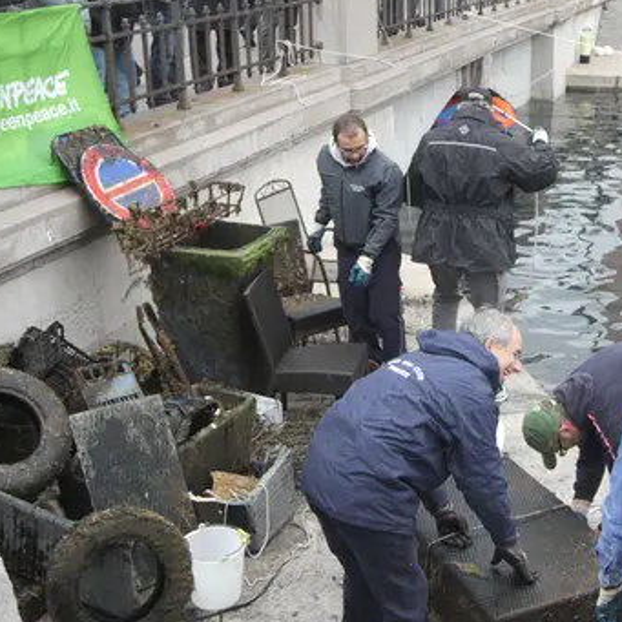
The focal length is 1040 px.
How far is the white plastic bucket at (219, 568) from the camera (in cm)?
450.0
